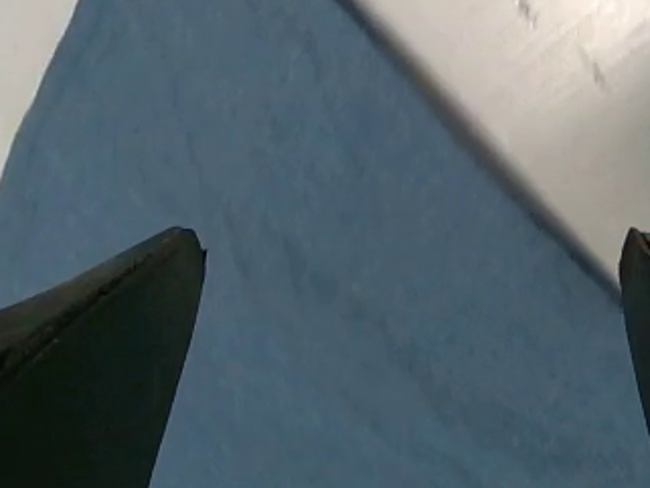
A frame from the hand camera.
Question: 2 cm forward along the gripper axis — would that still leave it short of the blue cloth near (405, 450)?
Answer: yes

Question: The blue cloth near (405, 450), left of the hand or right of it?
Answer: left

